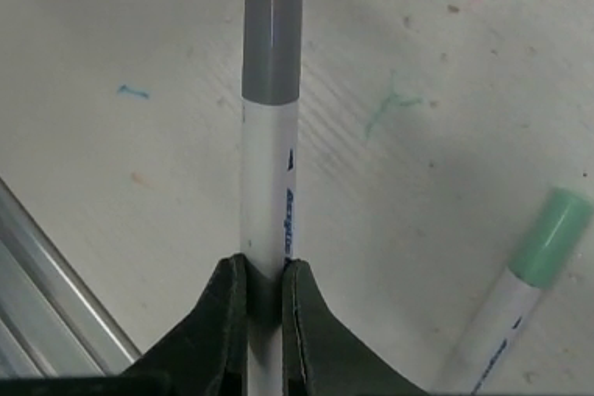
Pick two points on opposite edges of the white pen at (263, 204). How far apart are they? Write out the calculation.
Physical size ≈ 1.2 cm
Edges: (243, 204), (296, 205)
Size in the image = √((296 - 243)² + (205 - 204)²) = 53 px
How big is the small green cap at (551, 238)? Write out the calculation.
Physical size ≈ 3.1 cm
Edges: (526, 281), (578, 194)
Size in the image = √((578 - 526)² + (281 - 194)²) = 101 px
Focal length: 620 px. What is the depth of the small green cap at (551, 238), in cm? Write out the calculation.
Distance = focal length · physical size / size in the image = 620 · 3.1 / 101 = 19.0 cm
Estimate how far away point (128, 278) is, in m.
0.265
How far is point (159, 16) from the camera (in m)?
0.253
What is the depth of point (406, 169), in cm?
21.2
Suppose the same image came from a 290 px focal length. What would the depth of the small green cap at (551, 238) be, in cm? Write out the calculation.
Distance = focal length · physical size / size in the image = 290 · 3.1 / 101 = 8.9 cm
